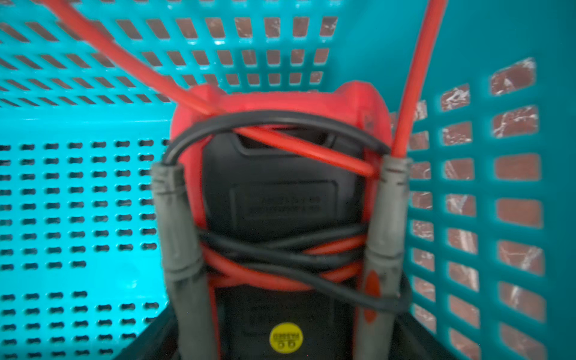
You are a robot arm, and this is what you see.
pre-approach fingertip alignment for the blue basket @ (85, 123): left by 12.8 cm / up by 5.9 cm
the blue basket forward separation from the fingertips along the tool axis: 6.6 cm
